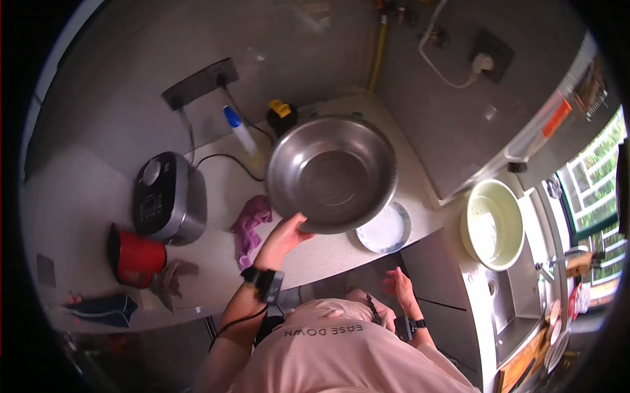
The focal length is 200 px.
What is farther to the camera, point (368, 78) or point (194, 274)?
point (368, 78)

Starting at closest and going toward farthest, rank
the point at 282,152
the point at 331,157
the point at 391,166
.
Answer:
the point at 391,166 → the point at 282,152 → the point at 331,157

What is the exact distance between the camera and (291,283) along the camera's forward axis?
1.847 feet

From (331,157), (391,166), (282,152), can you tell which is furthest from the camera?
(331,157)

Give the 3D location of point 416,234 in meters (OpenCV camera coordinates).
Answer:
(0.299, 0.146, 0.599)

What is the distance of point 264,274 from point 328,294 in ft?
3.266

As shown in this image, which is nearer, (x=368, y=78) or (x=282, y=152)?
(x=282, y=152)

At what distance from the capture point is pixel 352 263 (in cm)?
58.3

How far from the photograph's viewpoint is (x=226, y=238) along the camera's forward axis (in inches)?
24.88

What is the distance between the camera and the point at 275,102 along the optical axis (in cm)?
55.1

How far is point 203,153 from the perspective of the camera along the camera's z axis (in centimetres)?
70.5

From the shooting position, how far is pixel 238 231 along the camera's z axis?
2.025 ft

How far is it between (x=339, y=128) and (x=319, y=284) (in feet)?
3.373

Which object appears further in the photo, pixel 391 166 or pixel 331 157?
pixel 331 157

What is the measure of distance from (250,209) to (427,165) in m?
0.624

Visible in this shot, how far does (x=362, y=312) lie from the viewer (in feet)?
1.386

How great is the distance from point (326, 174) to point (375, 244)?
262 mm

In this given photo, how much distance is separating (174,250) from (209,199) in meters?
0.248

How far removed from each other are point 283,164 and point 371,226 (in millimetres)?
325

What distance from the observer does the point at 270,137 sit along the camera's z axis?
2.454 ft

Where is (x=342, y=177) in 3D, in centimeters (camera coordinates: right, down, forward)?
(5.1, -3.7, 58.8)

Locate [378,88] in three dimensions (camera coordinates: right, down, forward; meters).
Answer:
(0.201, -0.381, 0.674)

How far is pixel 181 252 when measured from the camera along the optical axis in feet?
1.877
